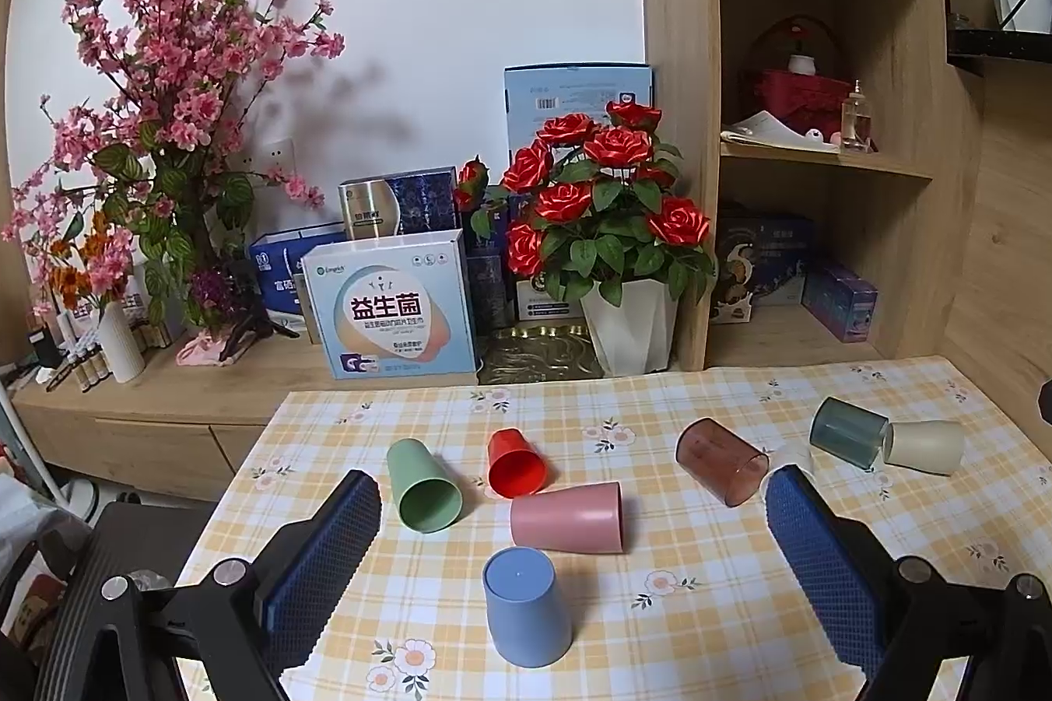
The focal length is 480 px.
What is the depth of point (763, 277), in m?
0.963
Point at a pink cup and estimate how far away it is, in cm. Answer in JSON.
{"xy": [575, 520], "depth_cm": 41.7}
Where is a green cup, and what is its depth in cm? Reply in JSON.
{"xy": [424, 506], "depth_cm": 49.3}
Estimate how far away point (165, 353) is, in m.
0.902
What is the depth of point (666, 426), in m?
0.622
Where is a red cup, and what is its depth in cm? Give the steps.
Position in the image: (515, 467)
Opposite edges: (488, 469), (540, 456)
Size in pixels = sqrt((540 - 488)**2 + (469 - 456)**2) = 54 px
Real size ~ 6.1 cm
Distance = focal length * real size / size in pixels = 480 * 6.1 / 54 = 54.2 cm
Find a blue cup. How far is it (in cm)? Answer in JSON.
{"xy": [527, 615], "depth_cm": 30.1}
